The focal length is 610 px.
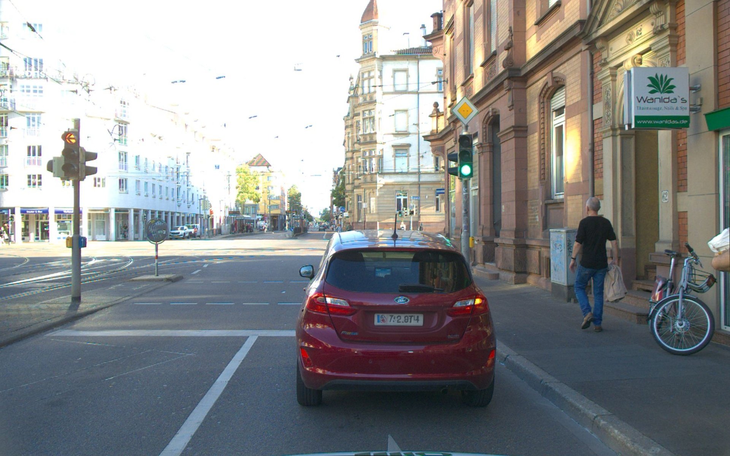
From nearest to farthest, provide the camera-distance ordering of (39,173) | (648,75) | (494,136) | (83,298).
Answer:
(648,75)
(83,298)
(494,136)
(39,173)

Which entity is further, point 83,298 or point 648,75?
point 83,298

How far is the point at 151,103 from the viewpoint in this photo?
7354cm

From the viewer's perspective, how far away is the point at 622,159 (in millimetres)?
9943

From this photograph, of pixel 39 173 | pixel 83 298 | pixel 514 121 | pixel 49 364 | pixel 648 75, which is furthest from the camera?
pixel 39 173

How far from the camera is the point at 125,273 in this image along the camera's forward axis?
19.2m

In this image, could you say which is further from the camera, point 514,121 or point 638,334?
point 514,121

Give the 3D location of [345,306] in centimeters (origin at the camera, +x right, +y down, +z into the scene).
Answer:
(-20, 61, 479)

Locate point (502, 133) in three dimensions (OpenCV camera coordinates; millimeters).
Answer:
(3265, -2162, 15250)

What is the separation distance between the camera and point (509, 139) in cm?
1480

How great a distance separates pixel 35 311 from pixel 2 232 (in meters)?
63.9

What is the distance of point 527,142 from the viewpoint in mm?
14416

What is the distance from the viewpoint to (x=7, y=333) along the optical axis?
26.4 ft

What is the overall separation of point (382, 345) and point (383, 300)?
0.33 meters

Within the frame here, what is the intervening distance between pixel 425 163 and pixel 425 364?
58401 millimetres

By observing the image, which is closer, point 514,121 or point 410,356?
point 410,356

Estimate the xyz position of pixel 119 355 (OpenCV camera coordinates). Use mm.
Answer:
(-2985, 1488, 7278)

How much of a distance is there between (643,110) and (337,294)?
4820mm

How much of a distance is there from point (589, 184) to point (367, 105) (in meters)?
53.0

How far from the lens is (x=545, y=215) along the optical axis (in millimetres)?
13477

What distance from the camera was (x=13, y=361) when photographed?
22.5 feet

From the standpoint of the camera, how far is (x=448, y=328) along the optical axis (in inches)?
184

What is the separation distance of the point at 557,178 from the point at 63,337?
1000 cm
